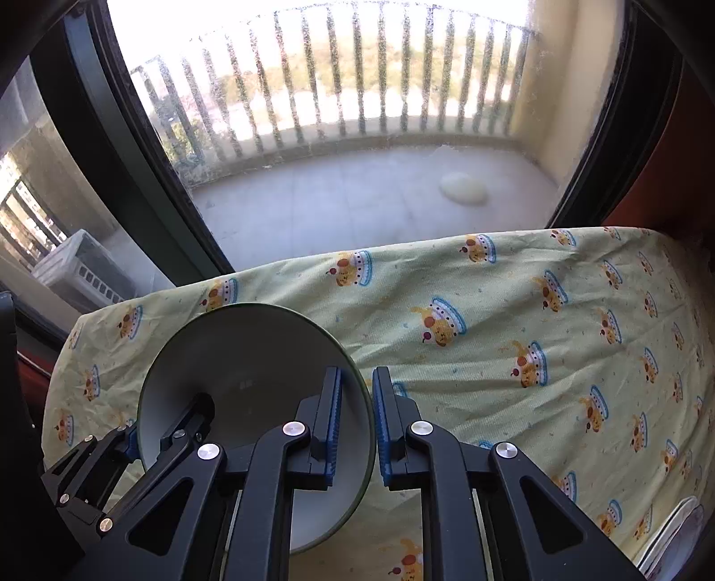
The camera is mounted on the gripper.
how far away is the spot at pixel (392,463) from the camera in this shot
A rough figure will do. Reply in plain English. The distance between the lens and the spot at pixel (392,463) is 7 centimeters.
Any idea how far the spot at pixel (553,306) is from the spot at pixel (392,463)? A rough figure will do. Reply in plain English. The straight-line distance between the spot at pixel (553,306) and the spot at pixel (392,463) is 21 centimeters.
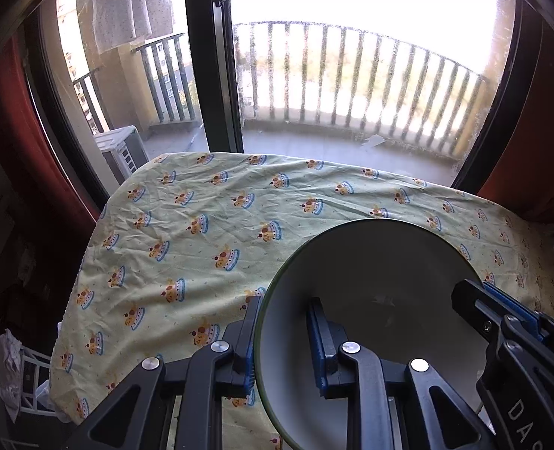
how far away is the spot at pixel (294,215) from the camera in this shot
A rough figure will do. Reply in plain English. The distance between the lens and the spot at pixel (294,215) is 37 centimeters.
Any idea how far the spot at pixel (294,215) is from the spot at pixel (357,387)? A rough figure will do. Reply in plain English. The straight-line distance between the spot at pixel (294,215) and the spot at pixel (357,387) is 32 centimeters.
